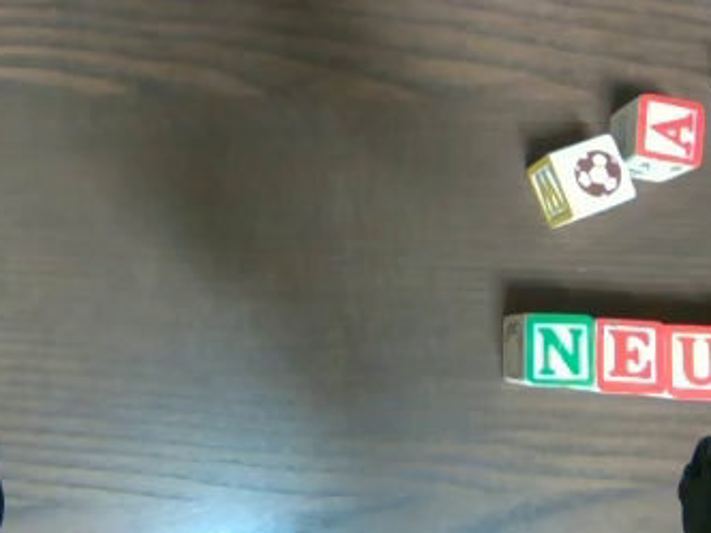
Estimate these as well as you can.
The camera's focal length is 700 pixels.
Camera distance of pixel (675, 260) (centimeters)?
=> Around 33.2 centimeters
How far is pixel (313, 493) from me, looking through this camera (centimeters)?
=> Around 30.3 centimeters
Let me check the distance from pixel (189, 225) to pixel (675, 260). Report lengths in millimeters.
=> Around 227 millimeters
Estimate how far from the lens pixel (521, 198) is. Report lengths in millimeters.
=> Around 328 millimeters
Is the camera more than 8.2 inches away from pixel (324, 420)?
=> Yes
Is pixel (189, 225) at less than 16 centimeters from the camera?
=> No
